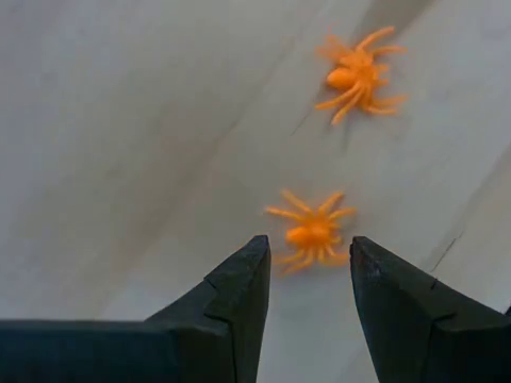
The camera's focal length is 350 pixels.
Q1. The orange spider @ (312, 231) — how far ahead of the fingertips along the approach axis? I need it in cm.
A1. That'd be 0.9 cm.

